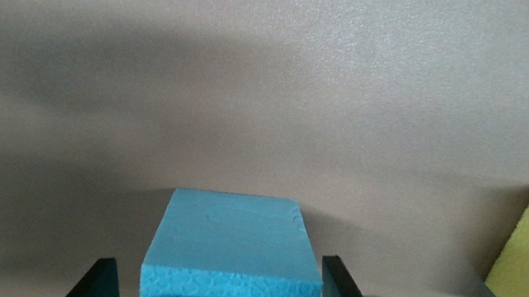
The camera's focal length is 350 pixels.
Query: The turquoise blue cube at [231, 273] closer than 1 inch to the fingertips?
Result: No.
